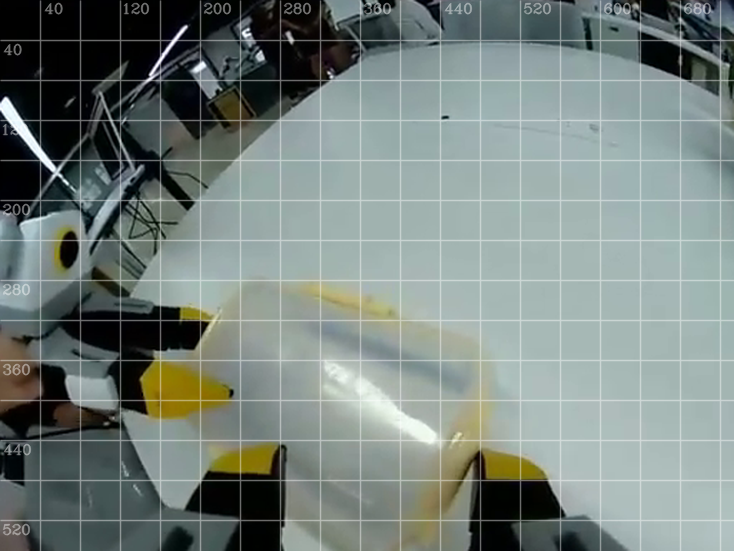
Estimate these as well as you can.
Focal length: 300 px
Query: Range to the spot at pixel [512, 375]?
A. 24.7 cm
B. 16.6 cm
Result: B. 16.6 cm
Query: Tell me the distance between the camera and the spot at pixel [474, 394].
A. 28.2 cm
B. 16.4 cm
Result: B. 16.4 cm
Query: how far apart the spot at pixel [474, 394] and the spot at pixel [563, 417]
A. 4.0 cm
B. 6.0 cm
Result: B. 6.0 cm
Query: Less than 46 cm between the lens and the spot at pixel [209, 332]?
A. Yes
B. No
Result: A. Yes
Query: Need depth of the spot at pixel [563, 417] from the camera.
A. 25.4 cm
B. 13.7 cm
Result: B. 13.7 cm
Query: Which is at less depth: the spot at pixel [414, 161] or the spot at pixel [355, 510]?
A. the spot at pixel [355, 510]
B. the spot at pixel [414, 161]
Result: A. the spot at pixel [355, 510]
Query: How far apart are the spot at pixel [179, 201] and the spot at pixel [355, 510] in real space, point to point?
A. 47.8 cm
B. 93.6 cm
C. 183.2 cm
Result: B. 93.6 cm
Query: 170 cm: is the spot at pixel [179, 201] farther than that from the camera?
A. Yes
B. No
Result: B. No
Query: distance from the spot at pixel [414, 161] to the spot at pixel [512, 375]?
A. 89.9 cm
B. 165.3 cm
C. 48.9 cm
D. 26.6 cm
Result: D. 26.6 cm
